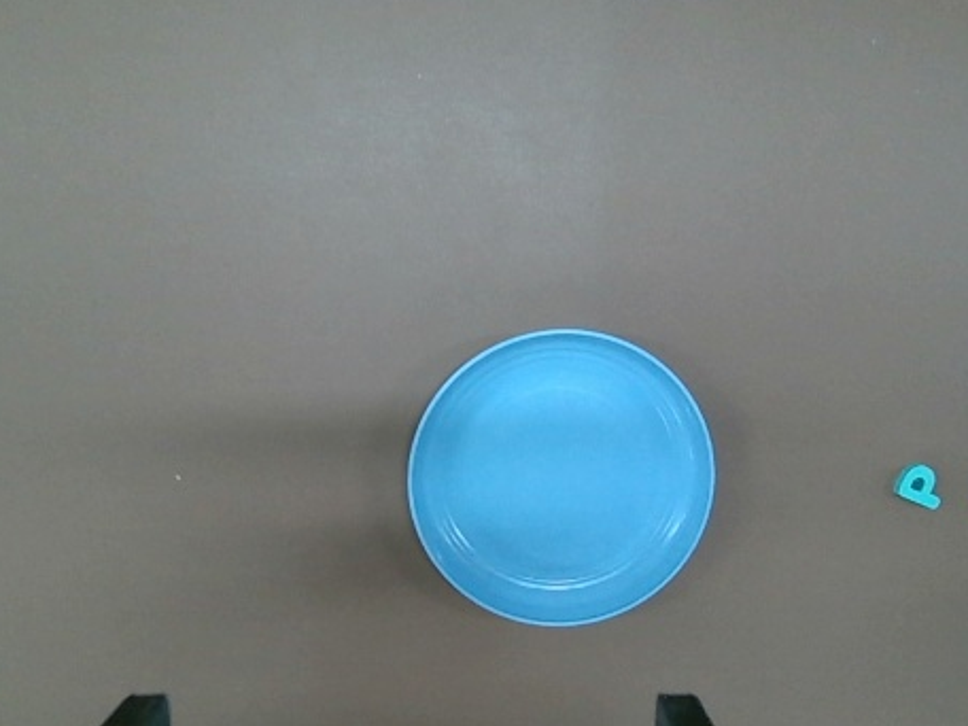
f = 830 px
The blue plate at (561, 461) less wide than 35 cm? (yes/no)
Answer:
Yes
